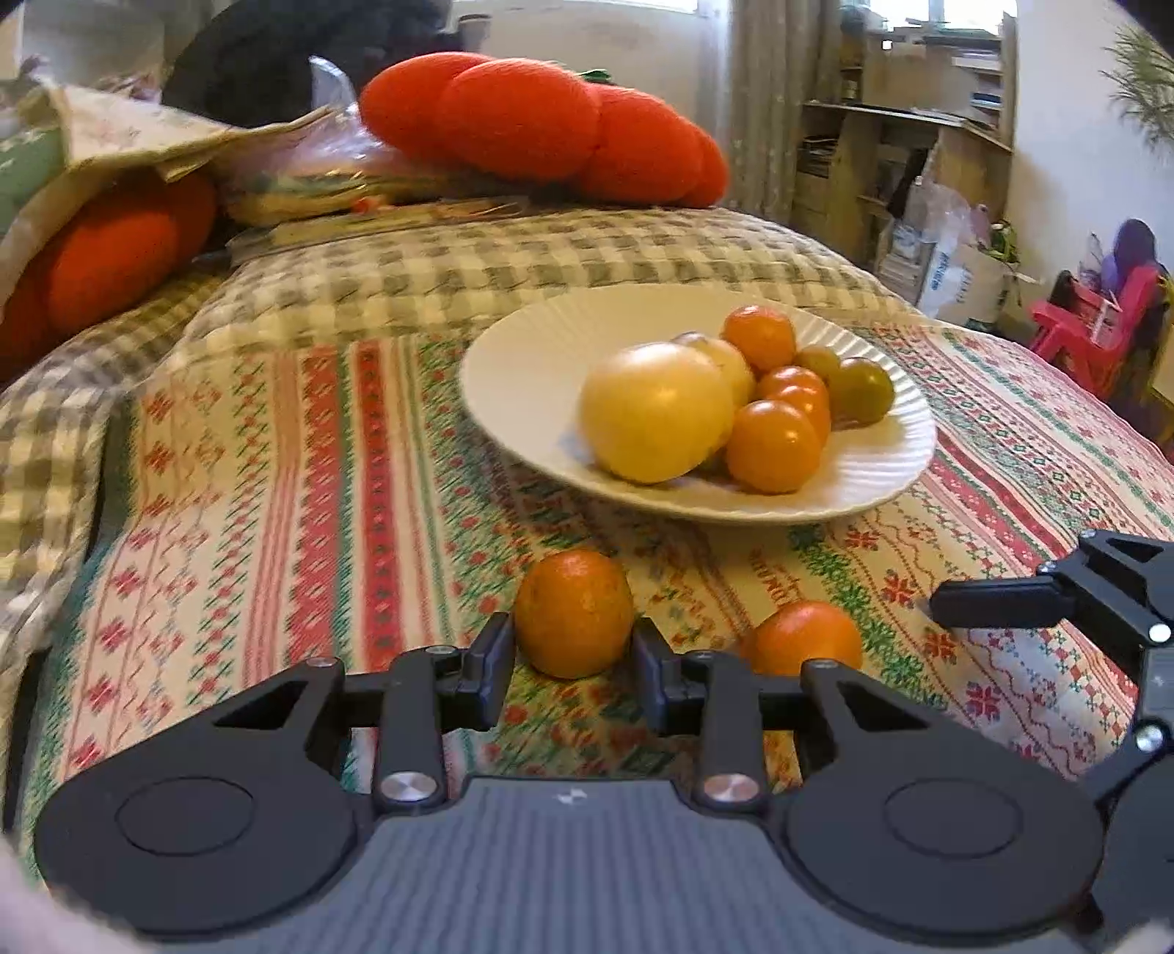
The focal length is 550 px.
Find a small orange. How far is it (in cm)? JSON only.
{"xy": [573, 613], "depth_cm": 14.2}
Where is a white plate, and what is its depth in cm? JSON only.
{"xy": [529, 382], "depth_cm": 24.7}
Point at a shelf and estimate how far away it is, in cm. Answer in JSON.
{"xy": [910, 169], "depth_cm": 135.1}
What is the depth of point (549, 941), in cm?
3.7
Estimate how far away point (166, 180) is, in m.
0.29
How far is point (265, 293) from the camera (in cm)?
27.2
